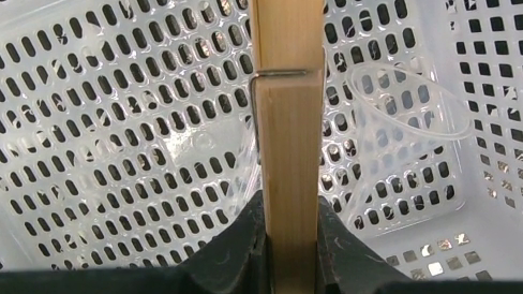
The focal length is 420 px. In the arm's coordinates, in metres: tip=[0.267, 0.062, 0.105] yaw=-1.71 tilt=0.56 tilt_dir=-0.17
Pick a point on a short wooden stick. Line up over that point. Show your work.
Short wooden stick: pixel (284, 48)
Spot straight below the gripper: (296, 202)
Gap right in the picture ≈ -0.003 m
Gap up in the picture ≈ 0.058 m
Picture right, in the arm's axes = (cos(yaw), sin(yaw)) = (cos(-1.71), sin(-1.71)) = (-0.139, -0.990)
Picture up, in the arm's axes = (-sin(yaw), cos(yaw)) = (0.990, -0.139)
Move = gap right × picture right + gap up × picture up = -0.003 × (-0.139, -0.990) + 0.058 × (0.990, -0.139) = (0.058, -0.005) m
Goal = tip + move = (0.267, 0.062) + (0.058, -0.005) = (0.325, 0.057) m
Length of the move = √(0.058² + (-0.005)²) = 0.058 m
Lined up already (within 0.02 m)? 0.058 ≥ 0.02, so no
